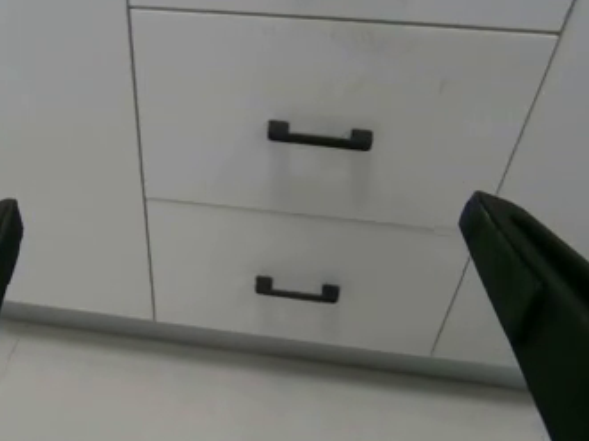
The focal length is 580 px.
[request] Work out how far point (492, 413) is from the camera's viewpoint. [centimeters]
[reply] Close to 85.7 cm.
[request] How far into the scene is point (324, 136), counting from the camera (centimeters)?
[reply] Somewhere near 60.0 cm.
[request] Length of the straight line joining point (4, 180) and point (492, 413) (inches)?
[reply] The distance is about 28.5 in.
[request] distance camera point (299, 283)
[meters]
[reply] 0.725 m, roughly.
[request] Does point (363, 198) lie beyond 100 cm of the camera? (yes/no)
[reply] no
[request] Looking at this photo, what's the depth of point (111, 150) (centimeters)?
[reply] It's about 61.9 cm away.
